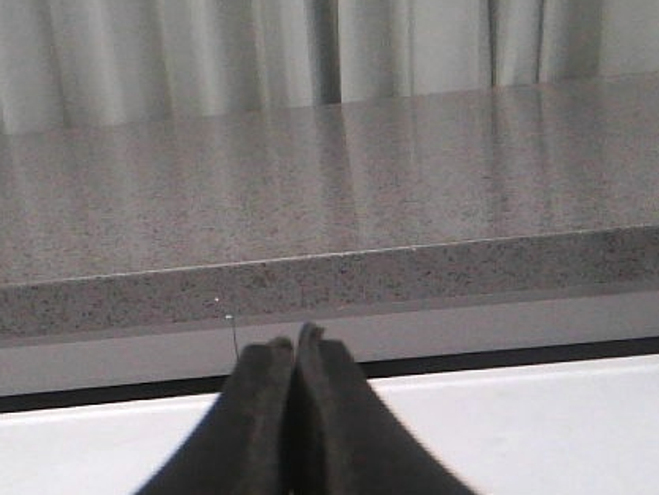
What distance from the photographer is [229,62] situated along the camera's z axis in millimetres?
1112

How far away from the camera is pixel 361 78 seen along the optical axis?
3.666 ft

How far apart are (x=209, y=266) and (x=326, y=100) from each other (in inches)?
26.22

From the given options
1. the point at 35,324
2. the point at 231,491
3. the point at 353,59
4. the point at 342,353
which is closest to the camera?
the point at 231,491

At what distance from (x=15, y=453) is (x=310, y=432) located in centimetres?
45.8

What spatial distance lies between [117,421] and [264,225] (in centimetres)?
17.7

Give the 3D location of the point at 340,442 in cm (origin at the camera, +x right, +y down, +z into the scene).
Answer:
(0.1, 2.2, 8.9)

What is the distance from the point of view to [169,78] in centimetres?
112.8

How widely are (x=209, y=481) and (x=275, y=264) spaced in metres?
0.438

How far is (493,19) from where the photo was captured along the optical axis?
110.7cm

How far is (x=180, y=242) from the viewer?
57.0 centimetres

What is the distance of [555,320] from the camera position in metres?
0.547

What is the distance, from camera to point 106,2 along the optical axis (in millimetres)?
1051

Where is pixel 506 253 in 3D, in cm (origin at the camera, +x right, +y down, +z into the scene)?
(11.6, 0.4, 51.8)

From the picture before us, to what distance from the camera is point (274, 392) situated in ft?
0.335

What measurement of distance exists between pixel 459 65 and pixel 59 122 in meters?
0.597

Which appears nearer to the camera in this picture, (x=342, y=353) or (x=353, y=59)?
(x=342, y=353)

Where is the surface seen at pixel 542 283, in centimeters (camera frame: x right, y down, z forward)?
(14.2, 2.4, 52.7)

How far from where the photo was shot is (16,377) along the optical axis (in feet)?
1.780

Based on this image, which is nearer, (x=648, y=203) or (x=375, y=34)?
(x=648, y=203)

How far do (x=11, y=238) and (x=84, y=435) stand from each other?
19.7 cm

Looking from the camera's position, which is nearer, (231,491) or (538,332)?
(231,491)

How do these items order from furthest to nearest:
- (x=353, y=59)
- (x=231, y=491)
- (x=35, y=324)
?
(x=353, y=59), (x=35, y=324), (x=231, y=491)
